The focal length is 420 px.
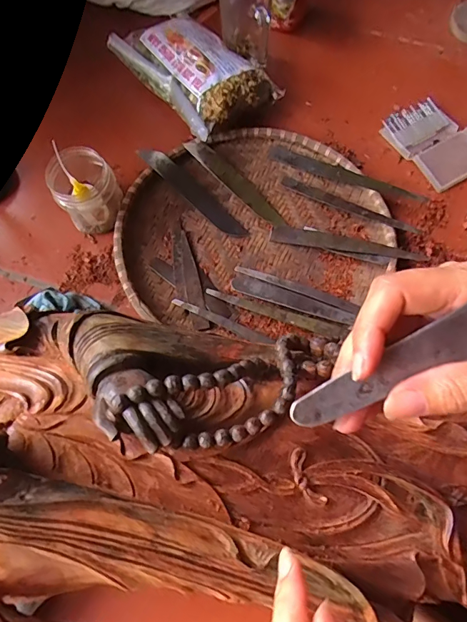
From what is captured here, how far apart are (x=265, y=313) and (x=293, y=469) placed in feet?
0.87

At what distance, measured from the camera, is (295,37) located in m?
0.67

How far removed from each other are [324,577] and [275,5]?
30.70 inches

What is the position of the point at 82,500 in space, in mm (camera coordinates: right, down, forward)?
(-71, 89, 197)

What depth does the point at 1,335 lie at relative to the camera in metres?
0.28

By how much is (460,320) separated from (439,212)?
17.03 inches

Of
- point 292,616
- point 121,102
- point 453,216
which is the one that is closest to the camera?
point 292,616

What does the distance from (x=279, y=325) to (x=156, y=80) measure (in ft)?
1.33

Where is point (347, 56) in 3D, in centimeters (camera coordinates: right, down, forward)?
(18.6, -41.6, 68.4)

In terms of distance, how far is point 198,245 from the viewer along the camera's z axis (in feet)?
1.78

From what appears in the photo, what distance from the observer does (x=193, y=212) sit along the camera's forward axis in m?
0.56

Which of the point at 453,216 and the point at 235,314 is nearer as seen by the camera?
the point at 235,314

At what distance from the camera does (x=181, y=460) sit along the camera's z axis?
22.5 centimetres

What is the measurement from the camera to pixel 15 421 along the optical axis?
8.88 inches

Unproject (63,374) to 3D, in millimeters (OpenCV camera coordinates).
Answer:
(-103, 38, 255)

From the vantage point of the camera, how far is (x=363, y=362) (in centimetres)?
18.2

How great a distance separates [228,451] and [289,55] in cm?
67.4

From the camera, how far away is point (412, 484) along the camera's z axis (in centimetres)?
24.5

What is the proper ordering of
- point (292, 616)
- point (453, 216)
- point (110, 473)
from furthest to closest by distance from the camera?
1. point (453, 216)
2. point (110, 473)
3. point (292, 616)

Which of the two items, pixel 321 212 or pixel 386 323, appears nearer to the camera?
pixel 386 323

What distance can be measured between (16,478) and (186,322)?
31.4 centimetres

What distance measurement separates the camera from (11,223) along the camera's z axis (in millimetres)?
578

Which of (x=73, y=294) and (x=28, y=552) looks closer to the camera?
(x=28, y=552)
